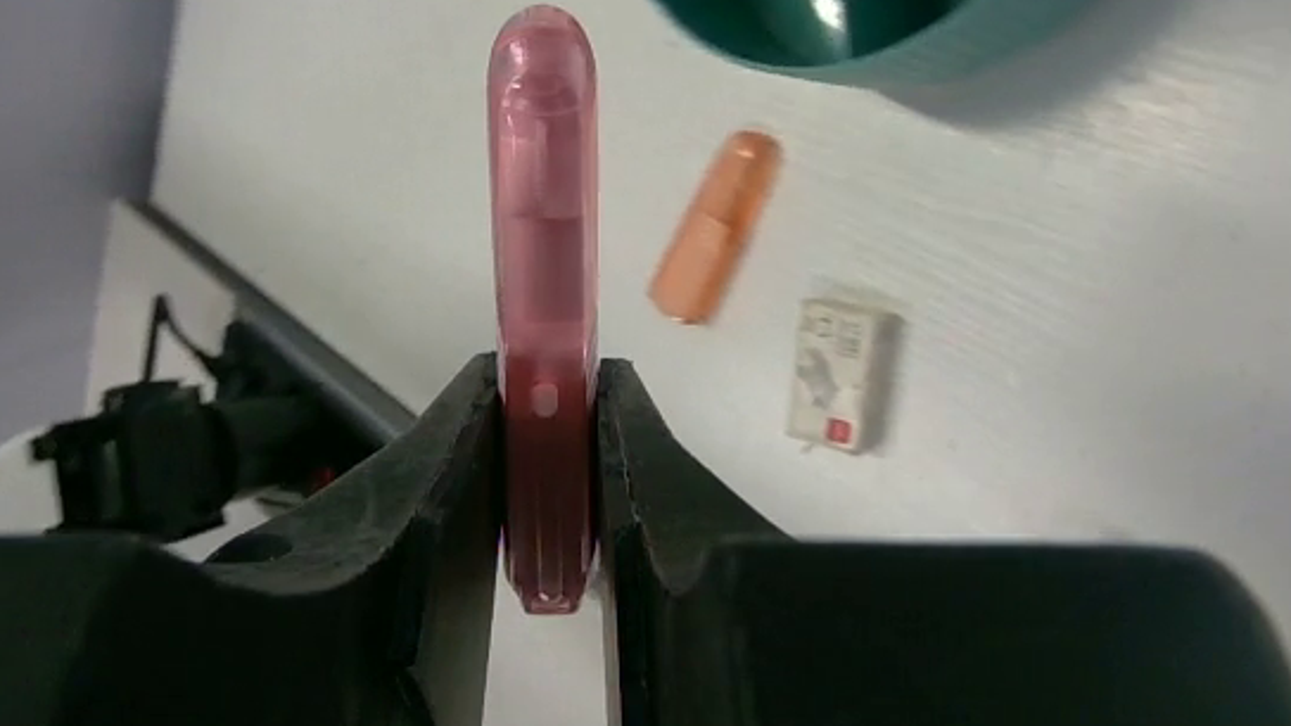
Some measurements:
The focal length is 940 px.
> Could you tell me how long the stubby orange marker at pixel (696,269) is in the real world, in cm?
Looks like 8.5 cm.
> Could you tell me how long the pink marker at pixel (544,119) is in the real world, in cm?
Looks like 7.6 cm.
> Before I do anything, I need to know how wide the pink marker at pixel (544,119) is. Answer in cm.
It's about 1.1 cm across.
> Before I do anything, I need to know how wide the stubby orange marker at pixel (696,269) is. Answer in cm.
Somewhere near 2.8 cm.
